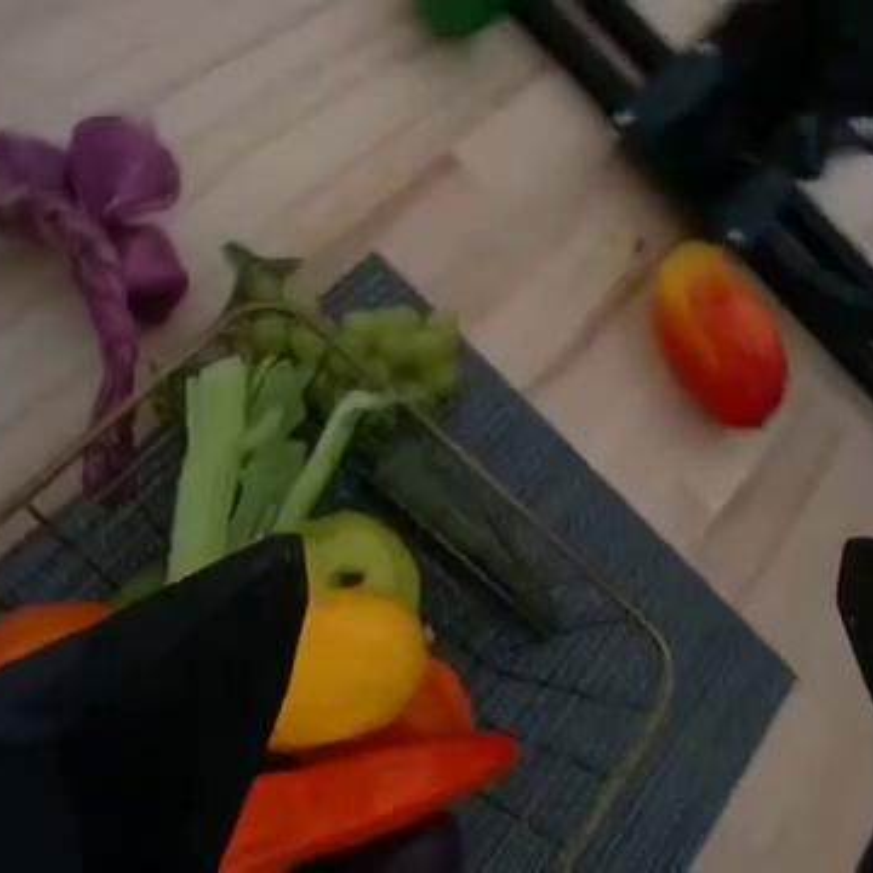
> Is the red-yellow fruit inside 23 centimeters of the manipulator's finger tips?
no
